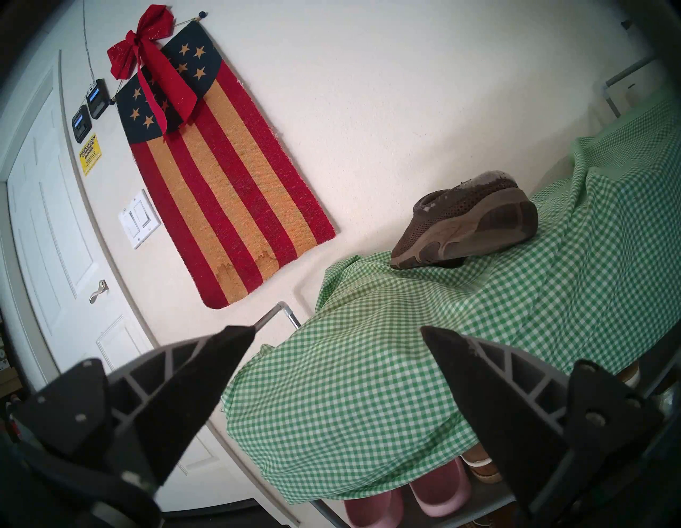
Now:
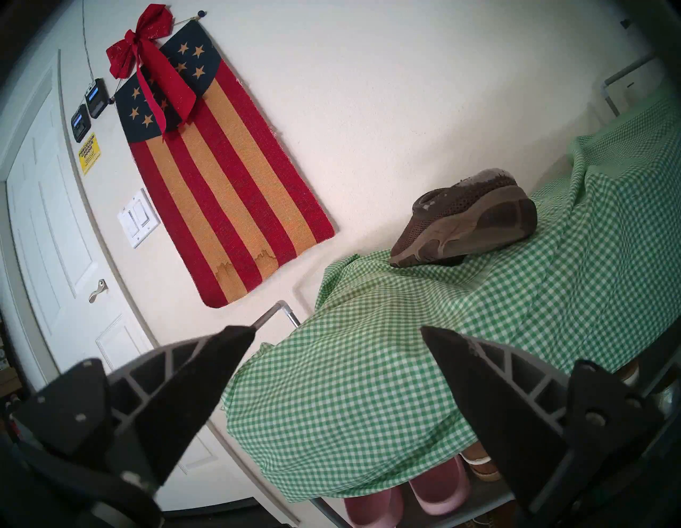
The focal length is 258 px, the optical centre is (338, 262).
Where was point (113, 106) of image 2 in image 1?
[114, 106]
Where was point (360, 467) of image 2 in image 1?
[360, 470]
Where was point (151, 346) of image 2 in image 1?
[151, 346]
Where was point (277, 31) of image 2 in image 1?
[278, 32]
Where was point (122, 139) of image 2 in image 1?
[123, 140]
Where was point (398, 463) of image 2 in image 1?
[398, 466]
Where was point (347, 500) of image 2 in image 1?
[347, 502]
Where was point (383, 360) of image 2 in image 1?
[384, 362]
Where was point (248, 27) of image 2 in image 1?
[249, 28]
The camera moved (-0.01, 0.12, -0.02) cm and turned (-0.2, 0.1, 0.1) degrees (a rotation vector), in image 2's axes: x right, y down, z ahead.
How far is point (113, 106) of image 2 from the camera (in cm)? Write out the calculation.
Match in image 1: (114, 106)
Lens distortion: too large to triangulate
Depth ≈ 60.4 cm
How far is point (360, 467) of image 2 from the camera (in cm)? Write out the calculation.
Match in image 1: (360, 470)
Lens distortion: too large to triangulate
Depth ≈ 19.1 cm
